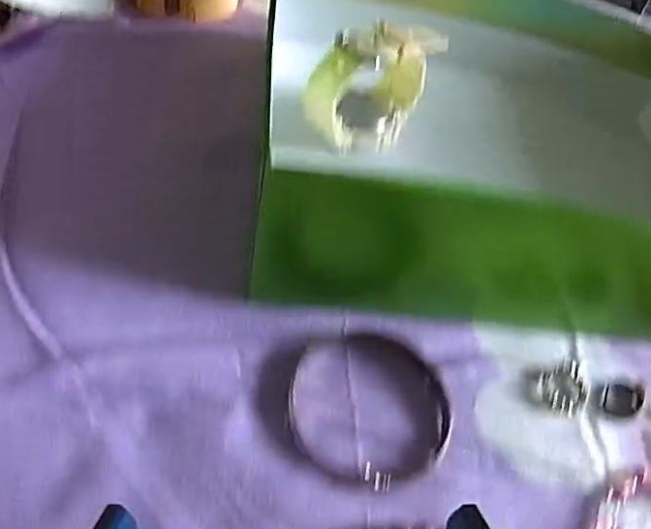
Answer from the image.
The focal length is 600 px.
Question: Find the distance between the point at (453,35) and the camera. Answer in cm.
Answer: roughly 35.3 centimeters

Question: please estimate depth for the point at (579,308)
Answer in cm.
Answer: roughly 23.5 centimeters

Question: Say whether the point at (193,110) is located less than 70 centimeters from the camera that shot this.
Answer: yes

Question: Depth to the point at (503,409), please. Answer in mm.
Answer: roughly 222 millimeters

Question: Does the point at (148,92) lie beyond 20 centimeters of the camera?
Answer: yes

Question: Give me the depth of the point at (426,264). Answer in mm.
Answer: roughly 211 millimeters

